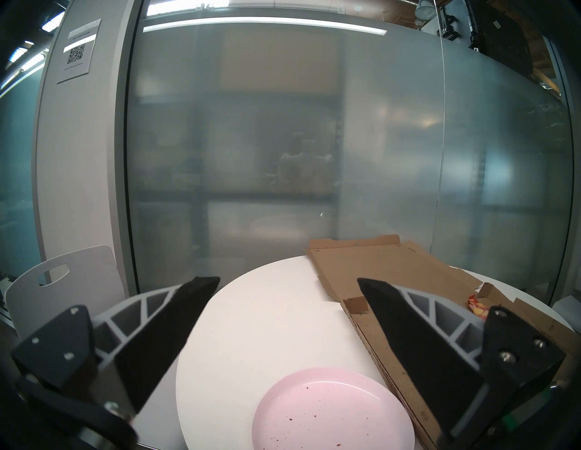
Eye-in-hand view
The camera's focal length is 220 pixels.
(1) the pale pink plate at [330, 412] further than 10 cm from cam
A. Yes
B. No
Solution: A
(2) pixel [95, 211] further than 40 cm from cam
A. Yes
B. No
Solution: A
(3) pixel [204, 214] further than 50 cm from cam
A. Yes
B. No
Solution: A
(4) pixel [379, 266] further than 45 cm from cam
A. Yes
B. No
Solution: A
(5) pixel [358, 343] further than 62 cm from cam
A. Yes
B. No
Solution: B
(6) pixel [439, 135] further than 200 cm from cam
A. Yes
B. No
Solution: B
